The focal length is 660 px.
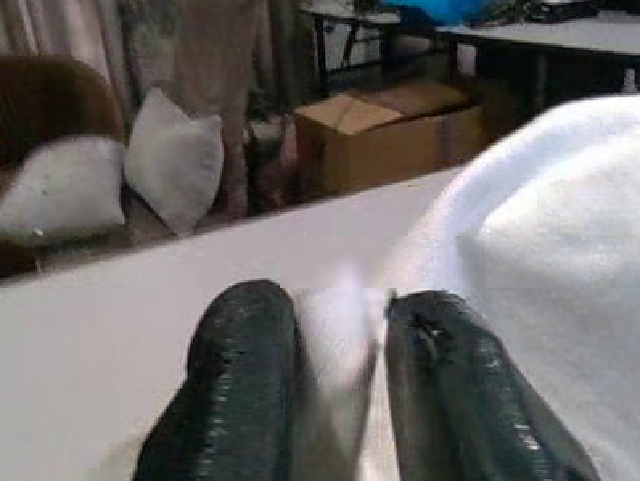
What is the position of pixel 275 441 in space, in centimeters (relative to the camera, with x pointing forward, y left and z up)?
(6.2, 0.4, -1.9)

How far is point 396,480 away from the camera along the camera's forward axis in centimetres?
9.3

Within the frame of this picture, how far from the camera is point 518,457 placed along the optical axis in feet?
0.203

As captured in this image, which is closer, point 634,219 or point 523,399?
point 523,399

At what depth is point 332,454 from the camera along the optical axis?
0.297 ft

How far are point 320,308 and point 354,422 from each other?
1.7cm

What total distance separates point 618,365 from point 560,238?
0.023 m

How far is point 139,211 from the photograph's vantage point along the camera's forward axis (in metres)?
1.238

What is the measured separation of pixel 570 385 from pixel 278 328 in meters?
0.056

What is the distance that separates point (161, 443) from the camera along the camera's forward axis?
0.207ft

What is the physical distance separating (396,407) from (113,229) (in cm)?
115.9

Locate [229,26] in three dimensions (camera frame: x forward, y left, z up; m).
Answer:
(1.229, 0.170, 0.398)

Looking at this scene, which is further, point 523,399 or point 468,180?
point 468,180

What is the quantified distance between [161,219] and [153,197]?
4.5 cm

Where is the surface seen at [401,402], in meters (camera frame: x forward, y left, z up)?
(0.086, -0.011, -0.021)

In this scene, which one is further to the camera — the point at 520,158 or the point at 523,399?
the point at 520,158

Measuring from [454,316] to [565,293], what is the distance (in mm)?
36

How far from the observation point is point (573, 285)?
0.111 meters

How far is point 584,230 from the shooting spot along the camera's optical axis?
0.114m

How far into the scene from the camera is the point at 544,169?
125mm

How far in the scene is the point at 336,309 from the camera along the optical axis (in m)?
0.096
